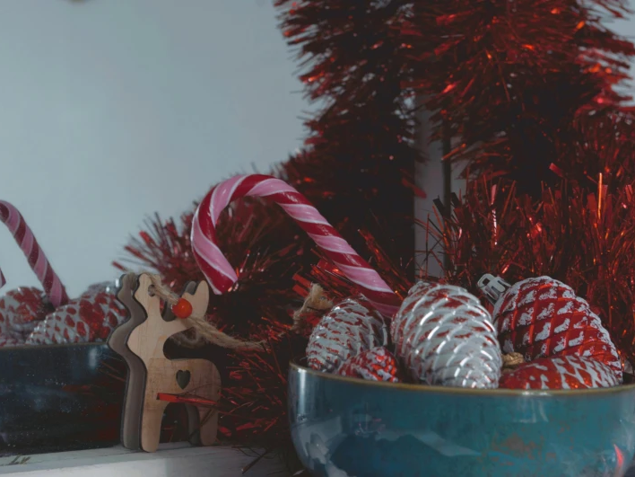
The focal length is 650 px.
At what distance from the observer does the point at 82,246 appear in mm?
1106

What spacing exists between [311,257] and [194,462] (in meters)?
0.29

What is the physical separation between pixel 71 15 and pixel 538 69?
87cm

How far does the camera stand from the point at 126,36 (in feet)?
3.83

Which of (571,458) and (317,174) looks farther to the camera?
(317,174)

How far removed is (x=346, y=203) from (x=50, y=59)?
28.4 inches

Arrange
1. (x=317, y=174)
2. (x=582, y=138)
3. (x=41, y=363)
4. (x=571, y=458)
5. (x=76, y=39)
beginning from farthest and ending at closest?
1. (x=76, y=39)
2. (x=317, y=174)
3. (x=582, y=138)
4. (x=41, y=363)
5. (x=571, y=458)

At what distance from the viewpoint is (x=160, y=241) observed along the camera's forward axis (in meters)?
0.68

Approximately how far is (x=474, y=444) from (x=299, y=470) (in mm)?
156

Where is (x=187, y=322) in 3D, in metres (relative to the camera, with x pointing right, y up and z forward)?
(-0.09, -0.06, 0.44)

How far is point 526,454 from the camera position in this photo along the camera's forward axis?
0.27 metres

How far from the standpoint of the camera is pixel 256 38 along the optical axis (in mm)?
1215

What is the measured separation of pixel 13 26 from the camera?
109cm

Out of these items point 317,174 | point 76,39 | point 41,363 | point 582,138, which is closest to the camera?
point 41,363

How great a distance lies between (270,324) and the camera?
1.83 feet

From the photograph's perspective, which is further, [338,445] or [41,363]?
[41,363]

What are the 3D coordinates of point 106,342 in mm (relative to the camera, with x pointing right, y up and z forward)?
(-140, -69, 432)

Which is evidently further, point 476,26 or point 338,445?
point 476,26

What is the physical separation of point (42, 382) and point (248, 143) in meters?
0.81

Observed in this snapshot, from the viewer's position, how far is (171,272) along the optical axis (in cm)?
65

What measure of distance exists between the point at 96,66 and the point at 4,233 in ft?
1.07

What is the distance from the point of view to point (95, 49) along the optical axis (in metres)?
1.15

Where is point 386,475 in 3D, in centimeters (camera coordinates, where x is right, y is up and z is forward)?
(3, -10, 29)
